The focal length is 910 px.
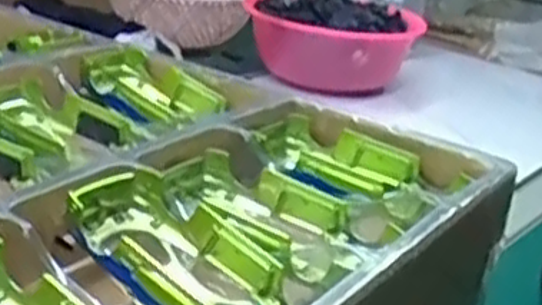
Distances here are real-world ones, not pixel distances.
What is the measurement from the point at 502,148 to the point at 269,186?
3.204ft

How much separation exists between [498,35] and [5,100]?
810 millimetres

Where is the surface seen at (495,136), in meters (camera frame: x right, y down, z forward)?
(0.340, -0.024, 1.372)

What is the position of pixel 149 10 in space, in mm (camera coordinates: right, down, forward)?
(-139, -162, 1047)

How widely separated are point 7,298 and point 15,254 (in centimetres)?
2.1

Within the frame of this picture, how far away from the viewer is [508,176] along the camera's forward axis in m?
0.484

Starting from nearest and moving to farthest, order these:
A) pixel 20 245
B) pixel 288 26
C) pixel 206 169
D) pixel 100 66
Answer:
pixel 20 245 → pixel 206 169 → pixel 100 66 → pixel 288 26

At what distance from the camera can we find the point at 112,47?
24.75 inches

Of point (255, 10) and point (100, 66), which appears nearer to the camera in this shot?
point (100, 66)

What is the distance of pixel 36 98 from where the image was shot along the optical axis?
565mm

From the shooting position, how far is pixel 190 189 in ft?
1.597

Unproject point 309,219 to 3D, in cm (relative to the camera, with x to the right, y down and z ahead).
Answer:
(2.0, 3.5, 46.6)

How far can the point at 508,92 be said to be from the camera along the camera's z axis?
4.081ft

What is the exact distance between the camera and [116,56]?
2.069ft

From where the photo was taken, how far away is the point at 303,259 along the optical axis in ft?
1.388

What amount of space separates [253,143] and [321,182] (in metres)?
0.043

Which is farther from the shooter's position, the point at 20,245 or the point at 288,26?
the point at 288,26

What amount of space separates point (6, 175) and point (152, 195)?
0.097 meters

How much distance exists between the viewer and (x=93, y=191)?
1.391 ft

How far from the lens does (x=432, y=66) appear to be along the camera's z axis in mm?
1305

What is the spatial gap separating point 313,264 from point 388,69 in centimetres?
55.7

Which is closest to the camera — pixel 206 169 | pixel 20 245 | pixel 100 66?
pixel 20 245
